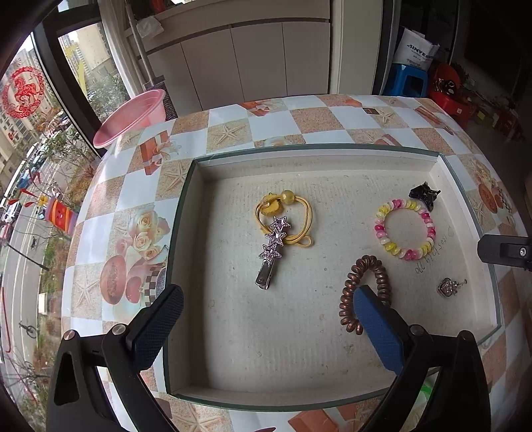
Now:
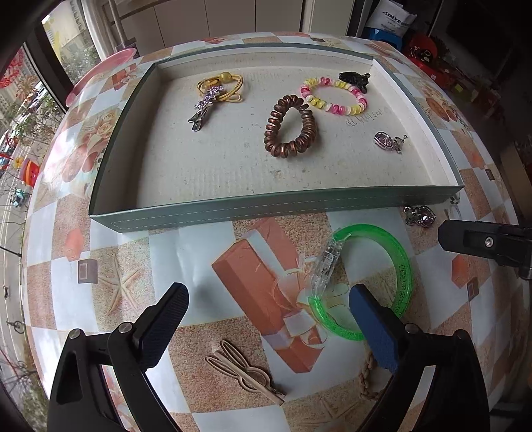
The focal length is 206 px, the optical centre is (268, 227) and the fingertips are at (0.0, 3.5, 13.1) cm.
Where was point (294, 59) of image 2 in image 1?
[360, 162]
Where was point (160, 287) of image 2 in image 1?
out of view
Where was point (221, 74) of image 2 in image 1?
[283, 193]
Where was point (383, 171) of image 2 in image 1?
[440, 322]
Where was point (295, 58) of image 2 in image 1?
[361, 161]
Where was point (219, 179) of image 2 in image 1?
[295, 355]
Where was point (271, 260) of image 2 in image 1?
[336, 415]
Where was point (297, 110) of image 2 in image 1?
[373, 273]
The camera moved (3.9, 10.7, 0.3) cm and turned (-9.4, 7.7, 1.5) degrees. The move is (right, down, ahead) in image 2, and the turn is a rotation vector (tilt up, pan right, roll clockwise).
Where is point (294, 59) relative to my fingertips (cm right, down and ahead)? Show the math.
Same point in image 1: (360, 162)
Lens distortion: too large to triangulate
Depth ≈ 19.4 cm
Right of the camera ≈ 3.3 cm
Down from the camera ≈ -21.3 cm
Offset = (right, down, depth) − fingertips = (3.3, -21.3, 19.4) − (0.0, 3.5, 13.1) = (3.3, -24.8, 6.3) cm
Between the fingers? no
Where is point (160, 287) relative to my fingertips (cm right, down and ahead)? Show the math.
Same point in image 1: out of view, so can't triangulate
Depth ≈ 12.0 cm
Right of the camera ≈ -7.3 cm
Down from the camera ≈ 4.0 cm
Offset = (right, down, depth) − fingertips = (-7.3, 4.0, 12.0) − (0.0, 3.5, 13.1) = (-7.3, 0.5, -1.1) cm
Between the fingers? no
